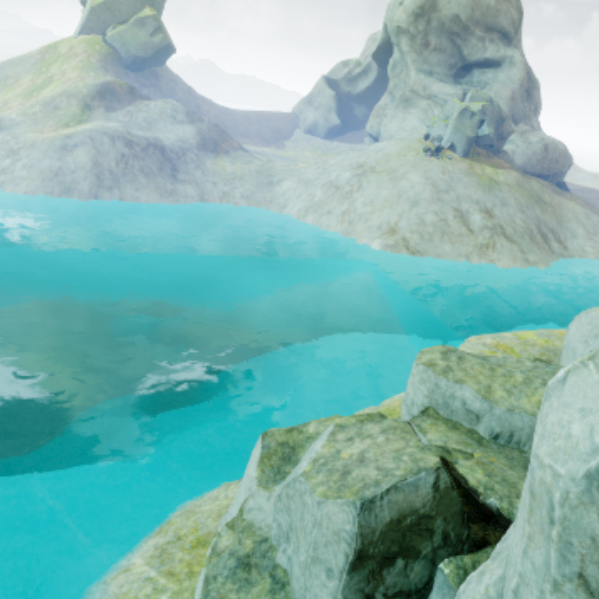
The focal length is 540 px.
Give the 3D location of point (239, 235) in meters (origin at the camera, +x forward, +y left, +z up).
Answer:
(41.43, 4.37, 5.07)

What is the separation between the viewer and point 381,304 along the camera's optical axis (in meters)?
32.8

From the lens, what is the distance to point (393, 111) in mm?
48330

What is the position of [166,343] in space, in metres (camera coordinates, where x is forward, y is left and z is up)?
(30.20, 6.84, -2.10)

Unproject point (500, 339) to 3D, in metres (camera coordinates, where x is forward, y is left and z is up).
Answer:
(22.20, -8.60, -1.64)

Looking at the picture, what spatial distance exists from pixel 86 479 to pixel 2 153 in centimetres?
3495

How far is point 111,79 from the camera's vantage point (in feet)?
159

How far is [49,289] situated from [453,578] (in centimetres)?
3233

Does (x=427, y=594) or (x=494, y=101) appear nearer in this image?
(x=427, y=594)

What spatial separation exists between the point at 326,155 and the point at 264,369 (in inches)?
1851

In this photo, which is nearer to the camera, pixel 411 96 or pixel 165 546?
pixel 165 546

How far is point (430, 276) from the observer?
3426cm

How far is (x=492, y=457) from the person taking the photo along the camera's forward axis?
822cm

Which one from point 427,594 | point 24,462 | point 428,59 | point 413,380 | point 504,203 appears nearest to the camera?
point 427,594

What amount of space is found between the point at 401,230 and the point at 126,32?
1755 inches

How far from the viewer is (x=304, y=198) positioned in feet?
139

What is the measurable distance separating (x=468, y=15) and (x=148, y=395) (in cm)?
4545

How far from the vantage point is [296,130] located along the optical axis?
69.3 metres

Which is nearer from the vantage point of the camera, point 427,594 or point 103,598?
point 427,594

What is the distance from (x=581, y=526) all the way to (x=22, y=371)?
3160cm

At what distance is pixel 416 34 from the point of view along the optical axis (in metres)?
49.4

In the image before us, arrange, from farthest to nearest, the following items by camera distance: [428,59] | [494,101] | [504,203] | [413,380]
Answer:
[428,59] > [494,101] > [504,203] > [413,380]

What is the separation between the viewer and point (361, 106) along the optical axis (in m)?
68.0
